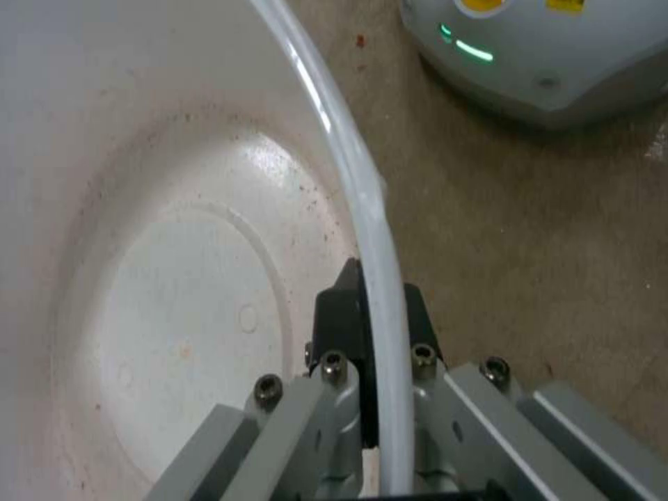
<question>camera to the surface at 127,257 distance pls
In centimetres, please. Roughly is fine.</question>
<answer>21cm</answer>
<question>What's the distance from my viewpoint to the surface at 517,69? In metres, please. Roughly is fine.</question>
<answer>0.47m</answer>
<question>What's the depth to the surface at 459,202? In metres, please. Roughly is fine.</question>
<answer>0.66m</answer>
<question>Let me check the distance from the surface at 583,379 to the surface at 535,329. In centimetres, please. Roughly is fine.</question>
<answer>9cm</answer>
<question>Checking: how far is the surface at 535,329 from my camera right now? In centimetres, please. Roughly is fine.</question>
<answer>59cm</answer>
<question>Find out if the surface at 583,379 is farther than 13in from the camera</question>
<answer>yes</answer>
